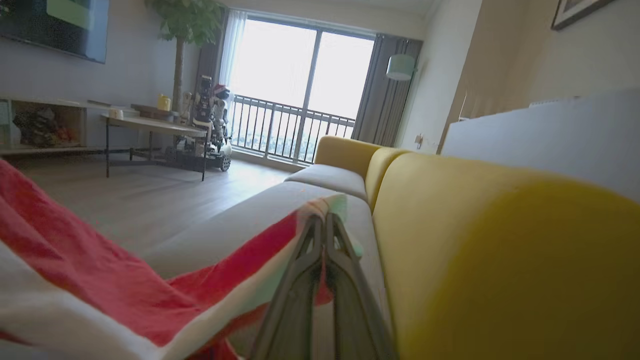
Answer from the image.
Query: Pixel (314, 143) is how far from the camera? Report lengths in metres.
Result: 3.95
Query: what depth is pixel (283, 164) at
Report lengths in metres.
Result: 3.90
Query: Pixel (445, 278) and pixel (268, 66): how much farther off is the second one? Report lengths in metres.
Result: 3.40
Query: How far is pixel (188, 189) away from pixel (79, 148)? Report lengths in metres.
Result: 0.94
Query: What is the direct line distance between pixel (268, 66) and pixel (587, 43)? Report lengths in metres.
Result: 3.77
